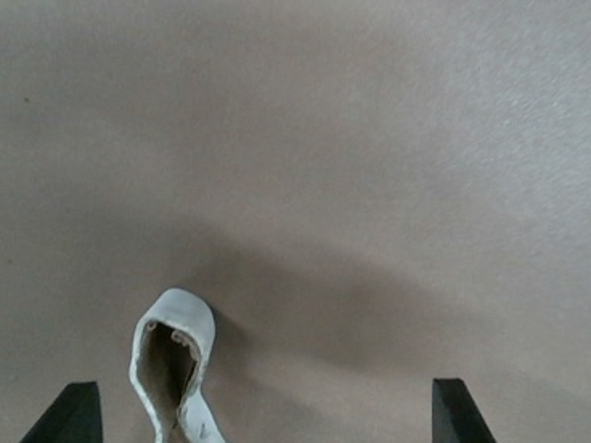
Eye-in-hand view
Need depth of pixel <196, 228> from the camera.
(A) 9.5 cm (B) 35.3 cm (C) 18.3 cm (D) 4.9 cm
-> C
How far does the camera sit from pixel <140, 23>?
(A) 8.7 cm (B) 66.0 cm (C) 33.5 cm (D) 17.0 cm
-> D
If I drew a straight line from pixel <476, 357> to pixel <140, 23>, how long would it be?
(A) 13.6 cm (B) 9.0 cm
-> A
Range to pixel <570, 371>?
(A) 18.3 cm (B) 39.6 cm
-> A
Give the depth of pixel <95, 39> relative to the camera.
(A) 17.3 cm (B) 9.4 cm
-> A
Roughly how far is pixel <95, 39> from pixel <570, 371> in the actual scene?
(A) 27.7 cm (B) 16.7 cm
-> B
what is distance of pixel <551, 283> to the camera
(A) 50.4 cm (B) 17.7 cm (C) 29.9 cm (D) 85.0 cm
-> B
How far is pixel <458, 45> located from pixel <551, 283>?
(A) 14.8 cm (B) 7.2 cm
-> B
